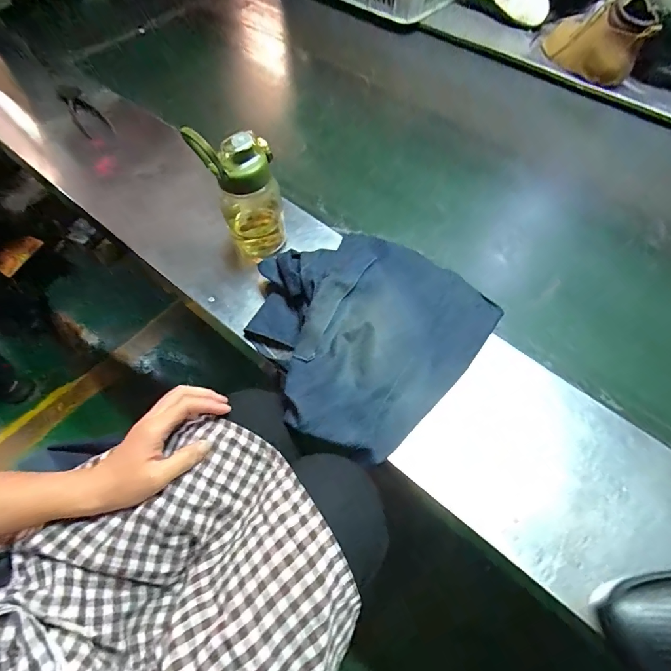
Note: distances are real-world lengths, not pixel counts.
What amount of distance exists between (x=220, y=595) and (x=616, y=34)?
1.247 meters

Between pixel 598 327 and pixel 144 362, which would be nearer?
pixel 598 327

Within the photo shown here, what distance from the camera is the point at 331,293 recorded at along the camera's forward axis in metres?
0.504

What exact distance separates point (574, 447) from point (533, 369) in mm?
109

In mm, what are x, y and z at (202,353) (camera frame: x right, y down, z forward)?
(-469, 63, 1366)

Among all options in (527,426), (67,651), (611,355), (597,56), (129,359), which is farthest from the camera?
(129,359)

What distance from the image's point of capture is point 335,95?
0.826m

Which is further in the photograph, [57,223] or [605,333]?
[57,223]

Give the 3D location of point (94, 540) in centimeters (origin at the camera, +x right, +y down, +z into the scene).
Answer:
(-22.8, 19.3, 36.6)

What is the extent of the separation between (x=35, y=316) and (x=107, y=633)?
1.333 meters

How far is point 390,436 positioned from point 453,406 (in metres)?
0.102

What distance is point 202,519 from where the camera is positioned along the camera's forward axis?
0.388 meters

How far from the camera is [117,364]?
4.360 ft

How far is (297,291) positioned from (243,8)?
910 mm

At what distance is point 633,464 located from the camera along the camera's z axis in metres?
0.483

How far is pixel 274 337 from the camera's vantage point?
0.527 metres

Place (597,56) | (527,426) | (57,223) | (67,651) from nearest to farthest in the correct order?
(67,651) → (527,426) → (597,56) → (57,223)

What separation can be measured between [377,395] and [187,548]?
0.258m

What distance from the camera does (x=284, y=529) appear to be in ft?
1.175

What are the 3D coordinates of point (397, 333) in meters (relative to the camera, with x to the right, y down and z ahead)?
(0.078, -0.003, 0.489)

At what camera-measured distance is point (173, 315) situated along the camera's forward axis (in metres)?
1.360

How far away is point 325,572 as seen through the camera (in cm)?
34.2

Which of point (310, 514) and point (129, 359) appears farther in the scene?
point (129, 359)
